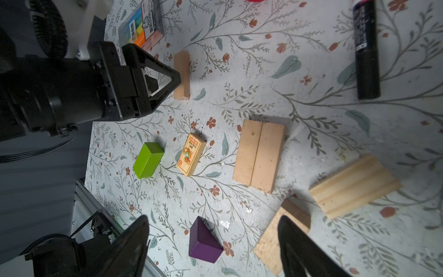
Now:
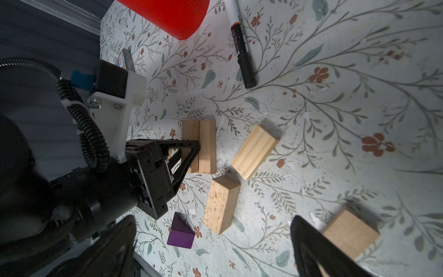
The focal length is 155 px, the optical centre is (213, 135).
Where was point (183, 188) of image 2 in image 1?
[215, 193]
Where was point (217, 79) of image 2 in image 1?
[302, 71]
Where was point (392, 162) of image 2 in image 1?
out of view
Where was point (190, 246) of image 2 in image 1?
[213, 261]
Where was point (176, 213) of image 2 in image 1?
[199, 218]
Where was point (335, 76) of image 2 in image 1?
out of view
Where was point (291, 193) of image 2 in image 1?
[395, 253]
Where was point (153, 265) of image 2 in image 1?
[156, 262]
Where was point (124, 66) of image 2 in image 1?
[149, 18]
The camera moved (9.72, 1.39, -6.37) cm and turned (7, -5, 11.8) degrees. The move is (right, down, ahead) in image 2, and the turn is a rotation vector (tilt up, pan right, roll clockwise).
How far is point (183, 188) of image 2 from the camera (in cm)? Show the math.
Same point in image 1: (215, 193)
Lens distortion: small
With the camera's turn undone = (215, 193) rotated by (-7, 5, -11.8) degrees = (244, 213)
Disparity in x = 244 - 183 = 61 px
Pixels from centre = 244 - 213 = 31 px
Depth = (focal length × move right - pixels from centre × move ahead) / disparity = (155 × 9.72 - 31 × (-6.37)) / 61 = (1506.6 - (-197.47)) / 61 = 1704.07 / 61 = 27.9 cm
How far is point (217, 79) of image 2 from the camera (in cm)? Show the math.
Same point in image 1: (302, 71)
Lens distortion: small, but non-square pixels can throw off triangulation
Depth by eye ≈ 23.9 cm
